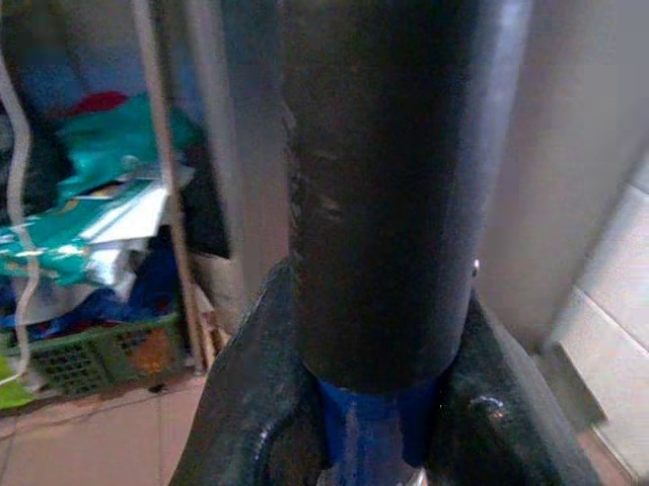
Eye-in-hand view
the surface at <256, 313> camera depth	2.6 in
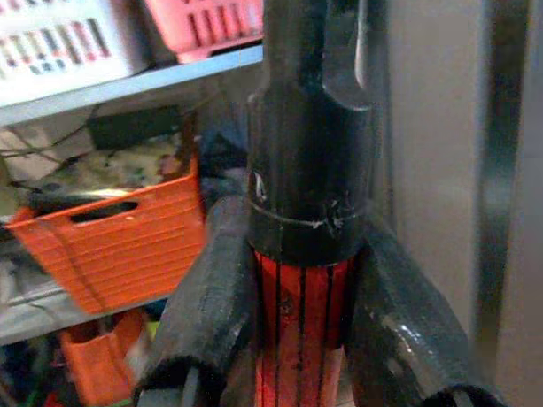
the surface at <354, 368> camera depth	2.8 in
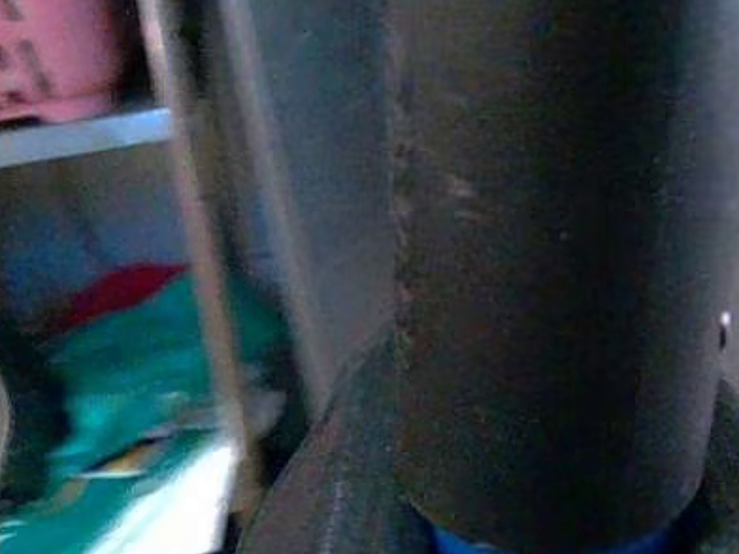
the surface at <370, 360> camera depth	2.9 in
